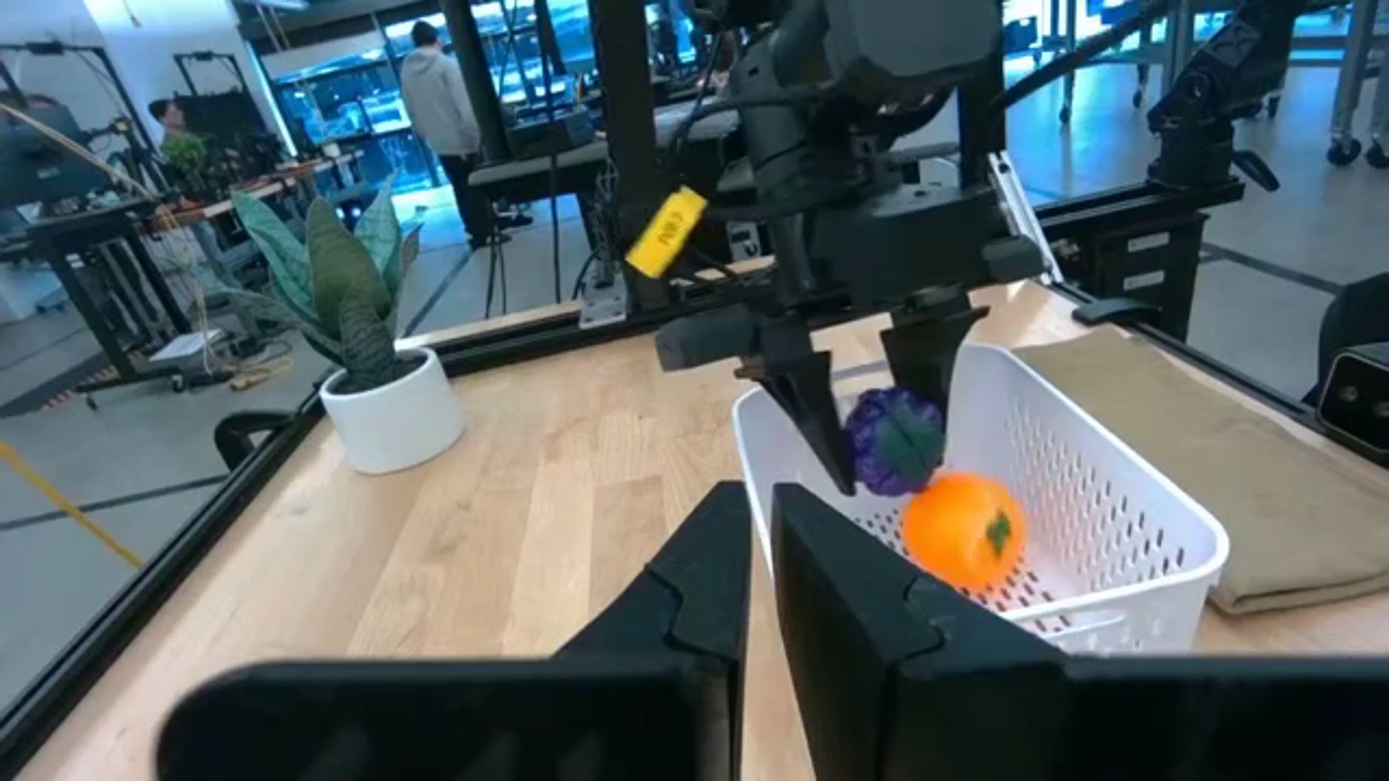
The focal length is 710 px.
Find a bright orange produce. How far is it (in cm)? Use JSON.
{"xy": [962, 519], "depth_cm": 29.9}
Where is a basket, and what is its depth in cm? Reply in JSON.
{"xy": [1014, 426], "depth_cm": 36.0}
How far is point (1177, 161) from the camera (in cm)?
74.5
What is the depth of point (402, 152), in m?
4.240
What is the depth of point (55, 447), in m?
3.302
